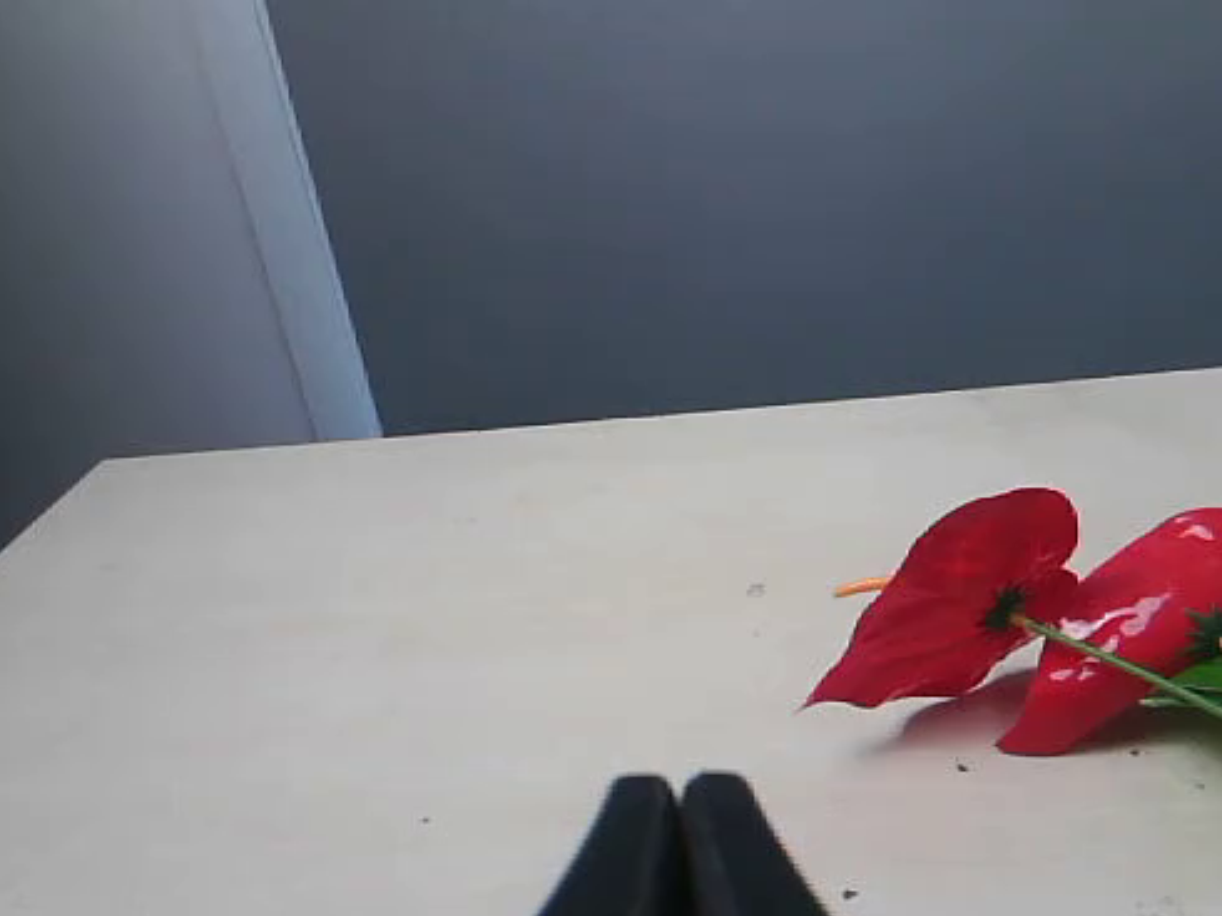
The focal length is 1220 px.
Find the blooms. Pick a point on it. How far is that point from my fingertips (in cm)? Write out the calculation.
Where the fingertips would meet: at (679, 868), depth ≈ 12.0 cm
Blooms: at (1041, 611), depth ≈ 42.4 cm
Forward = object depth − fingertip depth = 42.4 − 12.0 = 30.4 cm
Right of the fingertips ≈ 12.9 cm
Down from the fingertips ≈ -0.8 cm
Total distance = √(forward² + right² + down²) = √(30.4² + 12.9² + (-0.8)²) = 33.0 cm
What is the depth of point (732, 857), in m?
0.100
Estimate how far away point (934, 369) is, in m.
1.066
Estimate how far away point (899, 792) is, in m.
0.413
